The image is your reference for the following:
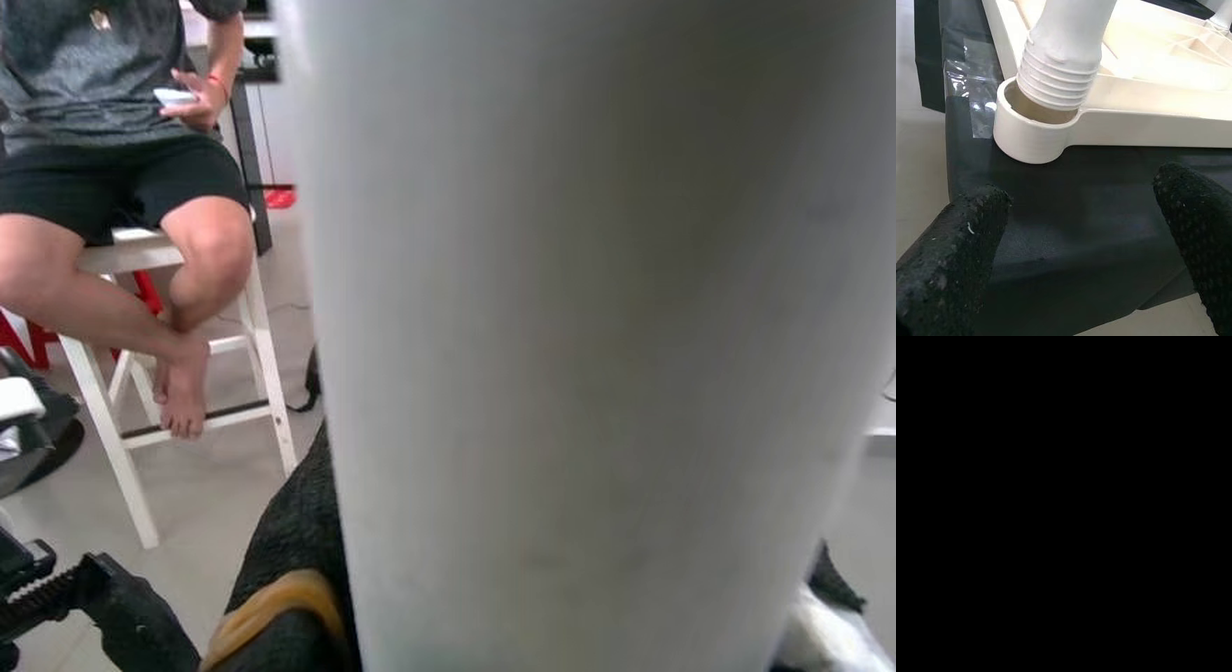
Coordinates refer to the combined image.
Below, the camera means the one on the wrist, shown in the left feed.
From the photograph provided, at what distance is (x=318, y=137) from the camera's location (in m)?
0.052

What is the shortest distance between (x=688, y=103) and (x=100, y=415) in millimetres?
1152

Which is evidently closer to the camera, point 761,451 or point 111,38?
point 761,451

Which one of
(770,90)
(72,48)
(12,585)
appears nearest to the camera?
(770,90)

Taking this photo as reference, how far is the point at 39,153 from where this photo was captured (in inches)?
35.33

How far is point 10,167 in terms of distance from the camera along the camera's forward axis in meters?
0.889

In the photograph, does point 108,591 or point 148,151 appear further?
point 148,151

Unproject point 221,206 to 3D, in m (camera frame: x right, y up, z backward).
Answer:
(-0.390, 0.208, -0.969)

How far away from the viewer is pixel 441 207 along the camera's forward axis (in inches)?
1.90

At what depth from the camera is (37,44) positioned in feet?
2.885

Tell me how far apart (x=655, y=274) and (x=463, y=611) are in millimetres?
41

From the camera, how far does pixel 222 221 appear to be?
966 mm

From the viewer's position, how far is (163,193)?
0.950 metres

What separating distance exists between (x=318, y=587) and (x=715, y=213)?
0.055m

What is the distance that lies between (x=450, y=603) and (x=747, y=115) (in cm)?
5.4

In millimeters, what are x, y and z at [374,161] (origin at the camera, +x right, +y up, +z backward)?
(-7, 14, -49)

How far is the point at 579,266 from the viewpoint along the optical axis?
4.7 centimetres
